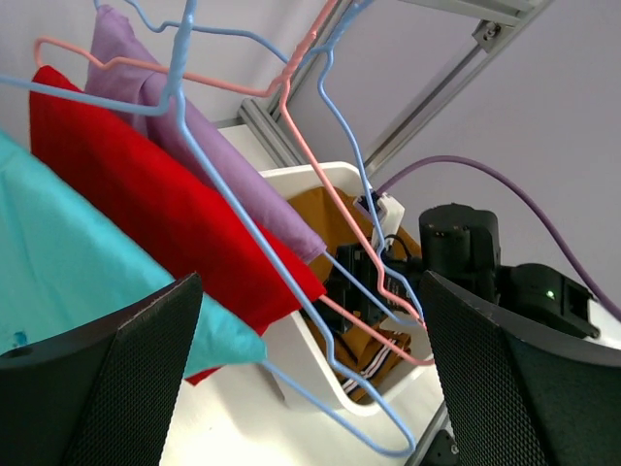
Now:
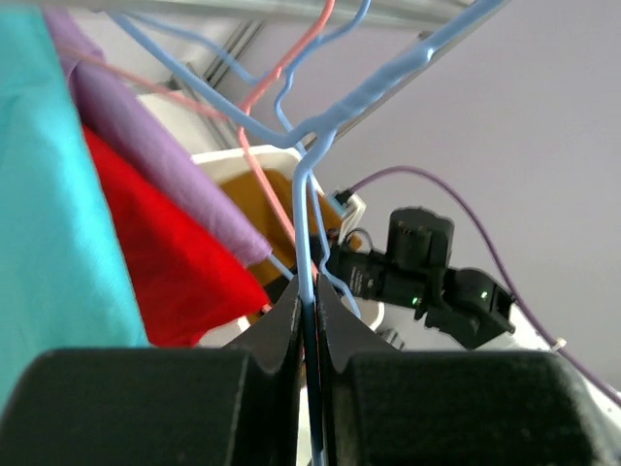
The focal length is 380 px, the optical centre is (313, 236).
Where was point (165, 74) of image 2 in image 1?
[231, 112]
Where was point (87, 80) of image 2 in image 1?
[155, 96]
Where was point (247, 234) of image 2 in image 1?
[301, 231]
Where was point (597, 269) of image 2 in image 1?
out of view
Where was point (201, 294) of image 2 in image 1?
[256, 288]
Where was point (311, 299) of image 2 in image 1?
moved
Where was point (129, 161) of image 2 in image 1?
[189, 167]
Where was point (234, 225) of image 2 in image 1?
[288, 222]
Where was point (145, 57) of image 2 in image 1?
[212, 95]
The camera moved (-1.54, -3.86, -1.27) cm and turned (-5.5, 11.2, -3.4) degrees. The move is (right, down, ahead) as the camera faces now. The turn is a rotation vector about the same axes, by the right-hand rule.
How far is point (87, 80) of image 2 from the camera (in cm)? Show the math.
Same point in image 1: (155, 96)
Lens distortion: small
Without the rotation = (155, 96) rotated by (5.5, -11.2, 3.4) degrees = (60, 21)
Parallax in y = 21 − 80 = -59 px
Pixels from centre = 21 − 236 = -215 px
Depth = (focal length × move down − pixels from centre × move ahead) / parallax = (380 × (-3.86) − (-215) × (-1.27)) / (-59) = (-1466.8 − 273.05) / (-59) = -1739.85 / (-59) = 29.5 cm
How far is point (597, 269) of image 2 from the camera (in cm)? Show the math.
Same point in image 1: out of view, so can't triangulate
Estimated depth ≈ 63.5 cm
